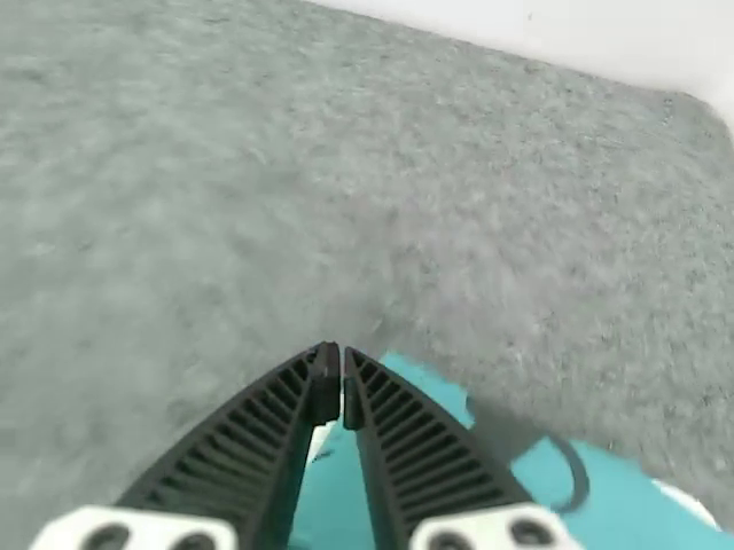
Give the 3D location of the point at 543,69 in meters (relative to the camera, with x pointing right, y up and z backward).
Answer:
(0.115, 0.145, -0.363)

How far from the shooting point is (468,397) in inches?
8.77

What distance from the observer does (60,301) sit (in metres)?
0.185

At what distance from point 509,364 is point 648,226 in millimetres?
153

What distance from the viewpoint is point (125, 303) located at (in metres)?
0.192

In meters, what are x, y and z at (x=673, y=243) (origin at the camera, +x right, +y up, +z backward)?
(0.183, 0.020, -0.322)

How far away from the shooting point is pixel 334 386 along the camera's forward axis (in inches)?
4.74

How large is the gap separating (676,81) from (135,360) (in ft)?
1.437

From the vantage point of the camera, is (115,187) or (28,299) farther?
(115,187)

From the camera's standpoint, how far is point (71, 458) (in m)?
0.165

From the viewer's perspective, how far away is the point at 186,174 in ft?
0.739

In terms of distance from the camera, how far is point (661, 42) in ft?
1.252

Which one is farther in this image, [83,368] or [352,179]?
[352,179]

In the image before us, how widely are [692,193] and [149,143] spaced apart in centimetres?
33.9

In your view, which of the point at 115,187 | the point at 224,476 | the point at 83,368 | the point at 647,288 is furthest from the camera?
the point at 647,288

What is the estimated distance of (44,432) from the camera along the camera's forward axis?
16.6 cm

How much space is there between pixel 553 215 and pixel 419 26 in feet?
0.505

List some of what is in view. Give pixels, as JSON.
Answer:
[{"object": "teal shirt", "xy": [596, 517]}]
